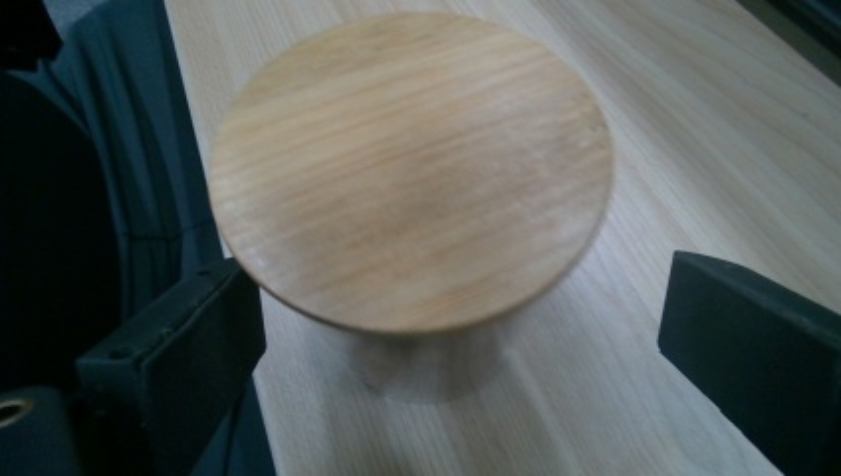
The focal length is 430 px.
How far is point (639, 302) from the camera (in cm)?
14.5
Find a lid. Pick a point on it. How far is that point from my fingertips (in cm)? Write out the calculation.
Where the fingertips would meet: at (454, 263), depth ≈ 11.2 cm
Lid: at (413, 169), depth ≈ 7.0 cm
Forward = object depth − fingertip depth = 7.0 − 11.2 = -4.2 cm
Right of the fingertips ≈ -1.0 cm
Down from the fingertips ≈ -1.8 cm
Total distance = √(forward² + right² + down²) = √((-4.2)² + (-1.0)² + (-1.8)²) = 4.7 cm
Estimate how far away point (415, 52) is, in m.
0.082
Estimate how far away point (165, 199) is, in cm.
21.7
